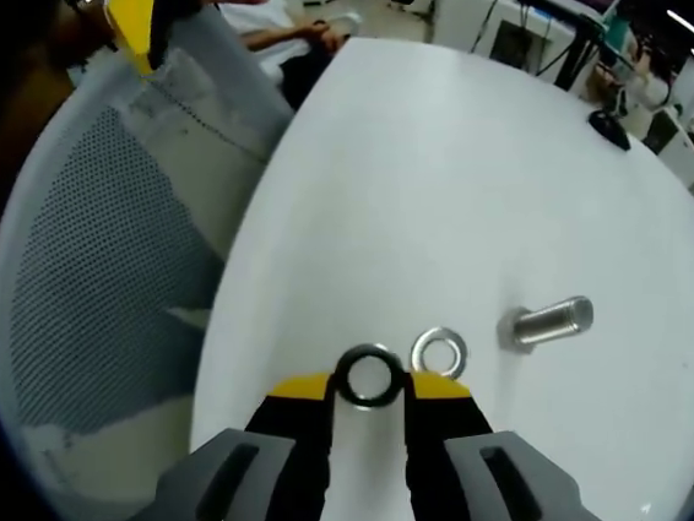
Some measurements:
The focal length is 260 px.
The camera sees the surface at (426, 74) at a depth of 25.9 cm.
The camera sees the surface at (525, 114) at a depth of 22.9 cm.
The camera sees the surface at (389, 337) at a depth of 15.0 cm.
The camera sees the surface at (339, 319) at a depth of 15.6 cm.
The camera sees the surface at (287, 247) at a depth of 17.7 cm.
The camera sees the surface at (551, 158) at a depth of 20.0 cm.
